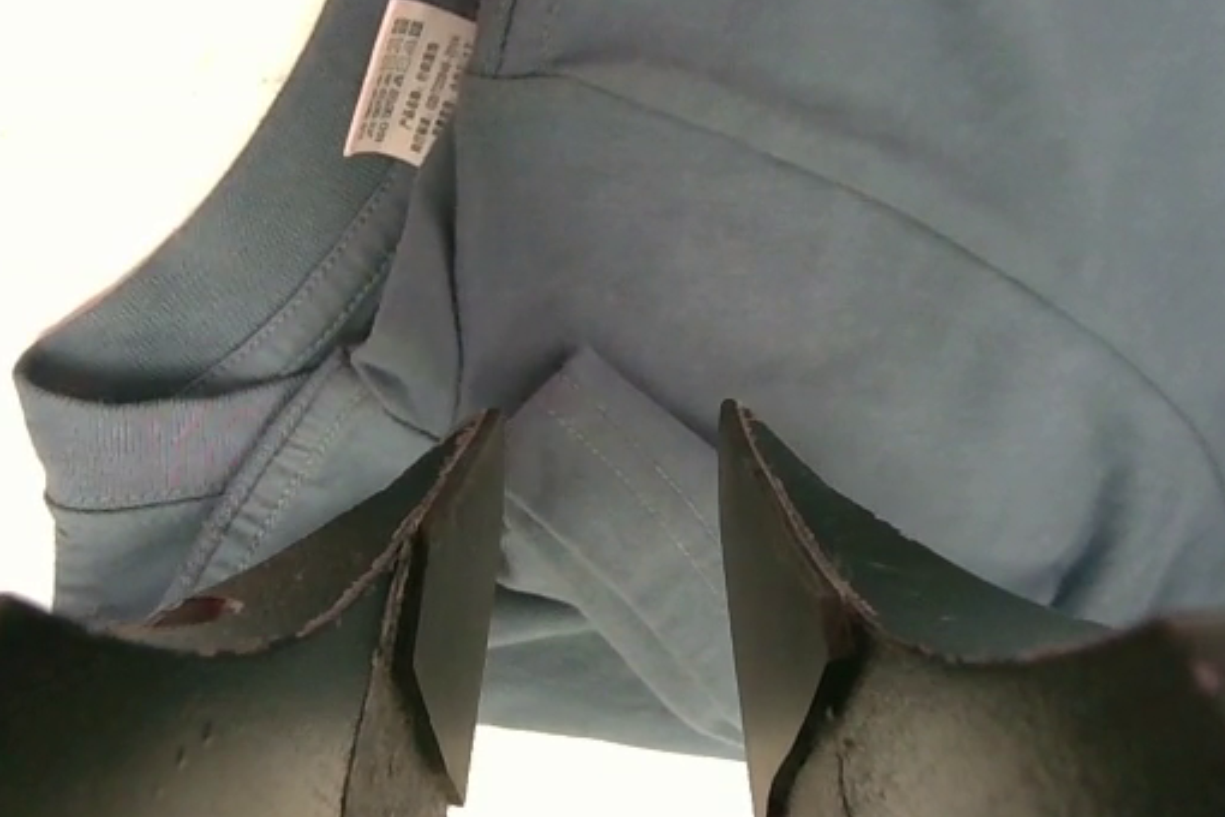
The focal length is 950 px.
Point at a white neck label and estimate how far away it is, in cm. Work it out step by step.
Pixel: (414, 78)
Edge pixels: (390, 157), (435, 8)
Size in the image = sqrt((435 - 390)^2 + (157 - 8)^2) = 156 px
Actual size ≈ 2.6 cm
Distance = focal length * actual size / size in the image = 950 * 2.6 / 156 = 15.8 cm
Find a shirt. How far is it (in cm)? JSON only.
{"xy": [916, 97], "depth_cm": 18.2}
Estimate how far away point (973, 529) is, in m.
0.233
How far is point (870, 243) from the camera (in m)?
0.192
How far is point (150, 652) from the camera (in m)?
0.041
